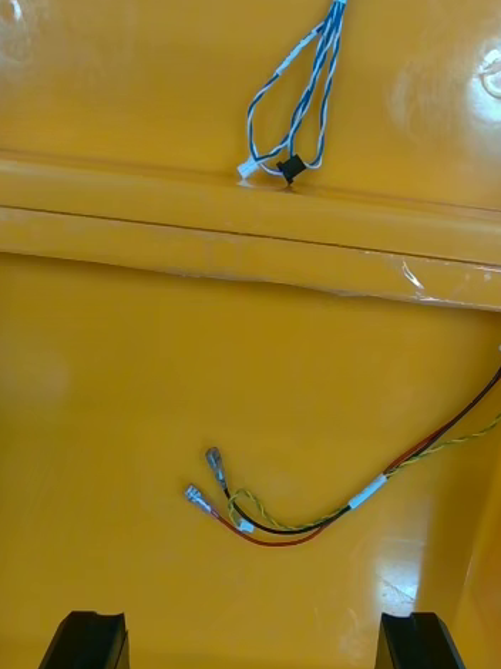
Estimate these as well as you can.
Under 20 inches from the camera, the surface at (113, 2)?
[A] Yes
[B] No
A
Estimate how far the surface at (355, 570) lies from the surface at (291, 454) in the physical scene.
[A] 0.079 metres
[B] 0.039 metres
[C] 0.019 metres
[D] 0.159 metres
A
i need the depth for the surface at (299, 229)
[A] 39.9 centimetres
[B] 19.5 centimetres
B
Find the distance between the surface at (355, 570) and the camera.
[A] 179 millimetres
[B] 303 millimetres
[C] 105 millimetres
B
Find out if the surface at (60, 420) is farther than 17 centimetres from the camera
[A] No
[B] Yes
B
